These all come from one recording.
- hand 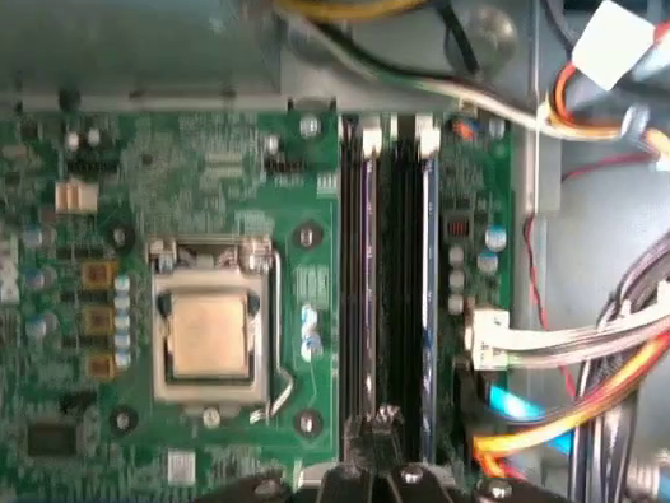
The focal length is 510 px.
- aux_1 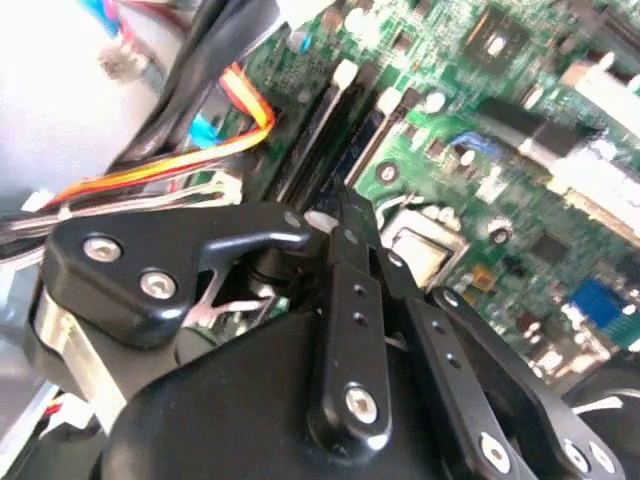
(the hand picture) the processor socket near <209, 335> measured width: 5 centimeters.
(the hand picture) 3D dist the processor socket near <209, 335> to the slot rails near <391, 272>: 8 centimeters.
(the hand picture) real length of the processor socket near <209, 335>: 7 centimeters.
